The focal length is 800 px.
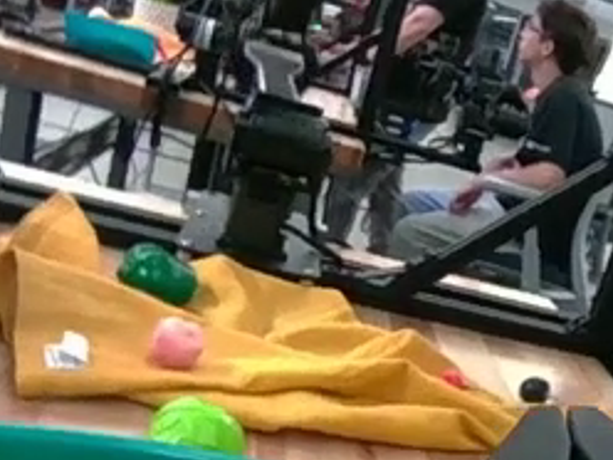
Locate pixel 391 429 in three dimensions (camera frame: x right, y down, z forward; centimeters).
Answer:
(5.5, 12.9, 51.5)

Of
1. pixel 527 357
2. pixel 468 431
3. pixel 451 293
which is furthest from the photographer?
pixel 451 293

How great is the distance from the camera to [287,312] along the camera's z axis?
699mm

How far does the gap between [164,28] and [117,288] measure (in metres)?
2.058

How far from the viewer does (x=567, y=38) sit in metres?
2.654

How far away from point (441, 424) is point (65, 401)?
0.227m

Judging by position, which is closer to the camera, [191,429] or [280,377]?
[191,429]

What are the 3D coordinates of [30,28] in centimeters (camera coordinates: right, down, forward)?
(-59.0, -44.2, 203.8)

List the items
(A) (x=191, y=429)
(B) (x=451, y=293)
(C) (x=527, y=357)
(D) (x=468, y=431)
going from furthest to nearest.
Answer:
1. (B) (x=451, y=293)
2. (C) (x=527, y=357)
3. (D) (x=468, y=431)
4. (A) (x=191, y=429)

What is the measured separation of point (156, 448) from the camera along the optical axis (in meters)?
0.272

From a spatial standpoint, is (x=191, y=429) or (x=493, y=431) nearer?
(x=191, y=429)

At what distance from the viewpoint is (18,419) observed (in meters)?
0.465

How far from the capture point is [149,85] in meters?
1.824

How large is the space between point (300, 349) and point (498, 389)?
0.171 metres

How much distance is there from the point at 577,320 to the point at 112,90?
126.1 centimetres

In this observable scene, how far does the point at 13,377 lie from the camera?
509mm

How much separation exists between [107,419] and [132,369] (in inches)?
1.68

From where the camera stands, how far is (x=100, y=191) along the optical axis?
0.905m

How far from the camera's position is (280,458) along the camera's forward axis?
476 mm

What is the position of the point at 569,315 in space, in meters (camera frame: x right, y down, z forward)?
(0.283, 0.091, 0.832)

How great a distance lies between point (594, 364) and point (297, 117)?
38.1cm

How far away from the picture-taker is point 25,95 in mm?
1847
